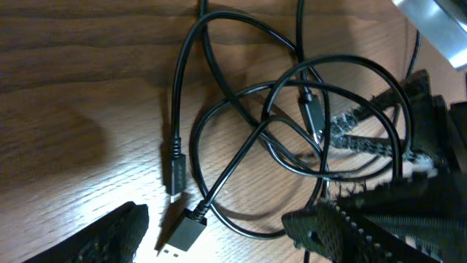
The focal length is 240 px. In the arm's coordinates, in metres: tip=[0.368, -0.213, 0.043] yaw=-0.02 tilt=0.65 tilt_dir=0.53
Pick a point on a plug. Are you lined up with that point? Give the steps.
Plug: at (187, 229)
Going straight down, the gripper lands at: (187, 180)
Error right in the image ~ -0.001 m
Error up in the image ~ -0.027 m
Image right, in the arm's axes = (cos(yaw), sin(yaw)) = (cos(-0.02), sin(-0.02)) = (1.000, -0.020)
Image up, in the arm's axes = (-sin(yaw), cos(yaw)) = (0.020, 1.000)
Move = error right * image right + error up * image up = -0.001 * (1.000, -0.020) + (-0.027) * (0.020, 1.000) = (-0.002, -0.027) m
New position = tip + move = (0.368, -0.213) + (-0.002, -0.027) = (0.366, -0.240) m
Length of the move = sqrt((-0.002)**2 + (-0.027)**2) = 0.027 m
Lined up (within 0.02 m)? 0.027 >= 0.02, so no
